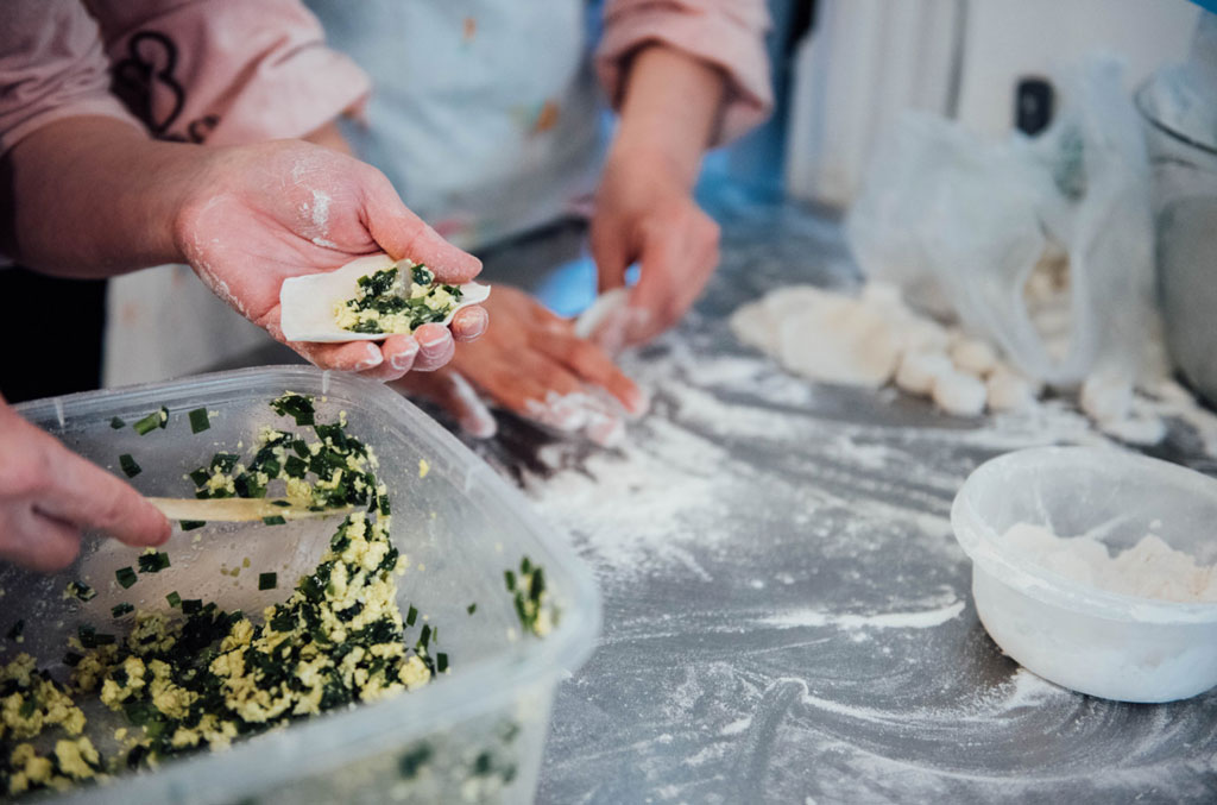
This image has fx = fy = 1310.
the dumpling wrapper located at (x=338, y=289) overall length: 9.8 cm
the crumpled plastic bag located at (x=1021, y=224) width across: 20.9 cm
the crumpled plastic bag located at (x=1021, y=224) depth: 90.1 cm
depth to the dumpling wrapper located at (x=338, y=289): 62.4 cm
